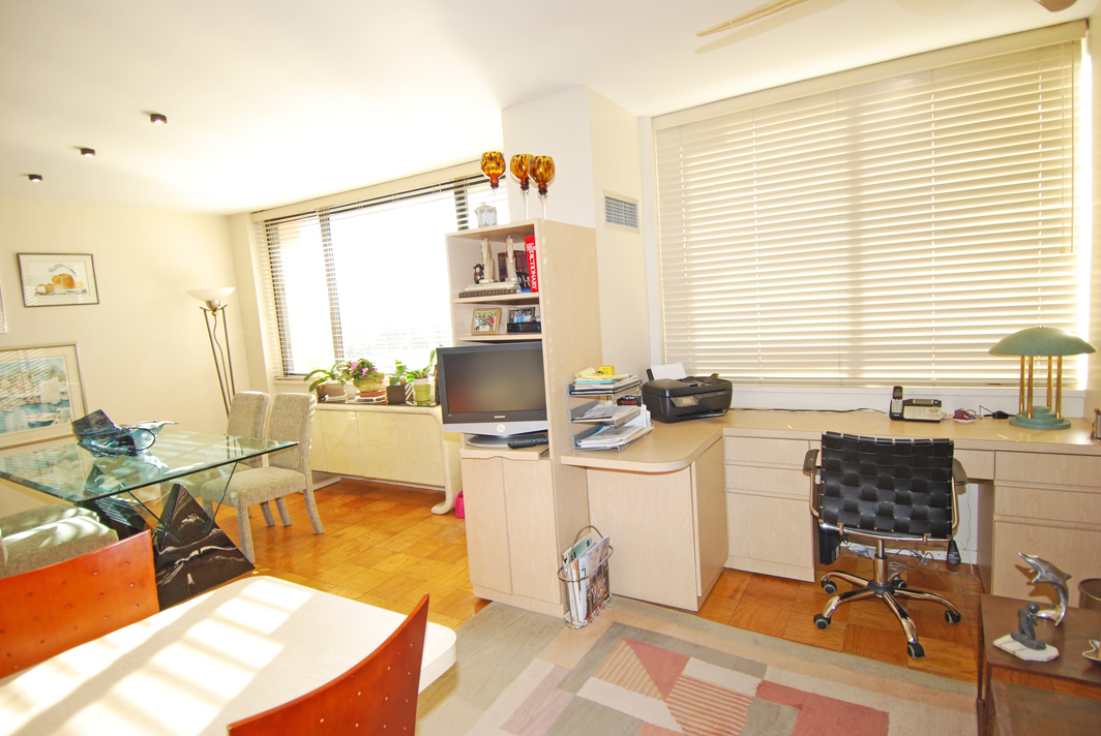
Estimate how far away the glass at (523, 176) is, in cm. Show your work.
Edges: (530, 154), (525, 218)
Physical size across the line of sight ≈ 31.3 cm
Size in the image = sqrt((530 - 525)^2 + (218 - 154)^2) = 64 px
Focal length ≈ 550 px
Distance = focal length * physical size / size in the image = 550 * 31.3 / 64 = 269.0 cm
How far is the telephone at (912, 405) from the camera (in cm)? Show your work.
Edges: (890, 403), (941, 406)
Physical size across the line of sight ≈ 25.7 cm
Size in the image = sqrt((941 - 890)^2 + (406 - 403)^2) = 51 px
Distance = focal length * physical size / size in the image = 550 * 25.7 / 51 = 277.2 cm
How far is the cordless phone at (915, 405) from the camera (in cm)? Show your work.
Edges: (890, 403), (941, 405)
Physical size across the line of sight ≈ 25.7 cm
Size in the image = sqrt((941 - 890)^2 + (405 - 403)^2) = 51 px
Distance = focal length * physical size / size in the image = 550 * 25.7 / 51 = 277.2 cm
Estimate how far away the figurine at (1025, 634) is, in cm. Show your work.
Edges: (1029, 602), (1054, 658)
Physical size across the line of sight ≈ 16.0 cm
Size in the image = sqrt((1054 - 1029)^2 + (658 - 602)^2) = 61 px
Distance = focal length * physical size / size in the image = 550 * 16.0 / 61 = 144.3 cm
